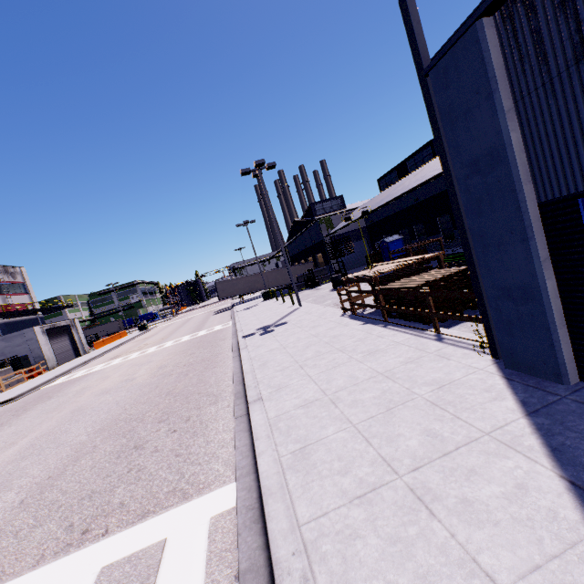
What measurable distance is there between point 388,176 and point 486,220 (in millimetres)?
35859

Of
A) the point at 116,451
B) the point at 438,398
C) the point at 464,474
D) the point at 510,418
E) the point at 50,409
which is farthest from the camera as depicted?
the point at 50,409

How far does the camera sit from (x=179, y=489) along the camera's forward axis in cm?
484

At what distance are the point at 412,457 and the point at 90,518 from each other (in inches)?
205

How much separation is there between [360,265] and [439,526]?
37844mm

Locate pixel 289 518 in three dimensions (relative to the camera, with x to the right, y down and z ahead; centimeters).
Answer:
(-3, 252, 325)

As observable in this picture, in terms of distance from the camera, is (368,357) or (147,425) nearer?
(368,357)

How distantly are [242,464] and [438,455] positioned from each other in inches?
120

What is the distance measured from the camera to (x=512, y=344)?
183 inches

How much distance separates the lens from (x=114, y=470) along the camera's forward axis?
6.14 meters

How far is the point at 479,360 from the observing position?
5441mm

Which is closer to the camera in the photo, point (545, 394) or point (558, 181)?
point (558, 181)

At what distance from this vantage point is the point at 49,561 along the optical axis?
4125 millimetres

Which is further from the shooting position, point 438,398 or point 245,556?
point 438,398

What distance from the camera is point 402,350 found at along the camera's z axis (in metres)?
7.03

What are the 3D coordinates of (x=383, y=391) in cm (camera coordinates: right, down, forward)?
(169, 185, 539)

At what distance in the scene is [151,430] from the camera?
7.65 meters

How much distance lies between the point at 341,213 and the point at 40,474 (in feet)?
121

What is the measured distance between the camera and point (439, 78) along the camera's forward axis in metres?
4.43

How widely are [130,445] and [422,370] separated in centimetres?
701

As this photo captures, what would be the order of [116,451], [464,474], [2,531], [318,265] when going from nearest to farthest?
[464,474] → [2,531] → [116,451] → [318,265]

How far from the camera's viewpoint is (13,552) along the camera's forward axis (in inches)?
179

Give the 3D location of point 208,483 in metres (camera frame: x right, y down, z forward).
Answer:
(-1.36, 3.12, 4.77)
